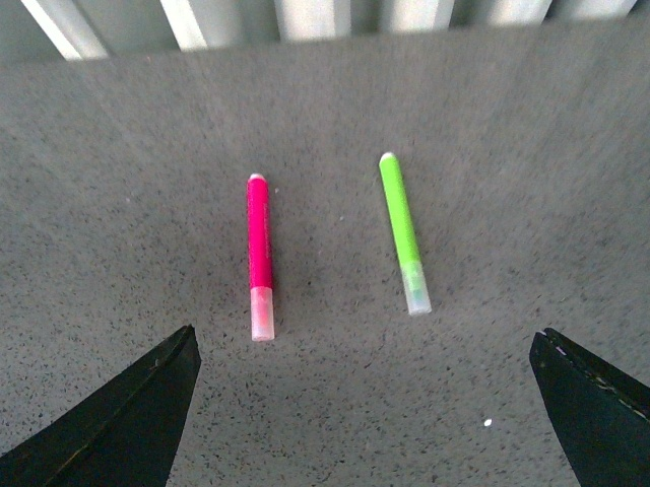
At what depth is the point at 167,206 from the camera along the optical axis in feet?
1.097

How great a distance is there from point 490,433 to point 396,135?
0.793 ft

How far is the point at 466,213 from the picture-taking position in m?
0.315

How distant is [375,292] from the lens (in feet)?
0.954

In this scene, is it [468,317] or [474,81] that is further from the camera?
[474,81]

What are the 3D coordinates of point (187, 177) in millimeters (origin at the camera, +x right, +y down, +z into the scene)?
(-119, -62, 347)

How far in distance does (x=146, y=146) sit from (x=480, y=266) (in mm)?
303

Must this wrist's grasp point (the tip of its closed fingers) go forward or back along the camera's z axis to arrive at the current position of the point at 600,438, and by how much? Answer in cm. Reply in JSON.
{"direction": "back", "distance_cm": 2.3}

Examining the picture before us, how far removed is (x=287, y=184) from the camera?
0.337 metres

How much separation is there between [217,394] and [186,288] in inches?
3.21

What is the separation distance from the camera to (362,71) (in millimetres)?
392

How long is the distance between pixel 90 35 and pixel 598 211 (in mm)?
496

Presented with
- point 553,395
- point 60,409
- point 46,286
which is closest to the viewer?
point 553,395

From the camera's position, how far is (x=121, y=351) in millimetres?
283

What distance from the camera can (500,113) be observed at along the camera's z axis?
0.360 metres

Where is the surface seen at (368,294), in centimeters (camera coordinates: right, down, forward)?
(3.0, 3.3, 29.0)

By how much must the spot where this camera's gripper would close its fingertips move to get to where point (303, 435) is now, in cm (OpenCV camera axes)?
(-2.2, 9.6, 15.3)

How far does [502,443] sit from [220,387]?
18.1 centimetres

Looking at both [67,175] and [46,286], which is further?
[67,175]

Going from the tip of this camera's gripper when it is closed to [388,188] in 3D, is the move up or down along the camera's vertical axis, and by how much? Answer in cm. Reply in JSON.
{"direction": "up", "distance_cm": 7.0}

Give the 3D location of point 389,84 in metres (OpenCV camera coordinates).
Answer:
(0.061, -0.156, 0.382)

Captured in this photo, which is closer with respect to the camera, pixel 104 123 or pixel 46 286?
pixel 46 286

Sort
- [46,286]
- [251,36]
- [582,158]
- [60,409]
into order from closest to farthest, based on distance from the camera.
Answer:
1. [60,409]
2. [46,286]
3. [582,158]
4. [251,36]

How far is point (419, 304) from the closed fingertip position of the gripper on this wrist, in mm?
184

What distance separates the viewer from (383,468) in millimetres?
243

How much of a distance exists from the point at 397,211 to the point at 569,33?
0.282 meters

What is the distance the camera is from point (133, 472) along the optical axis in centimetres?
7.3
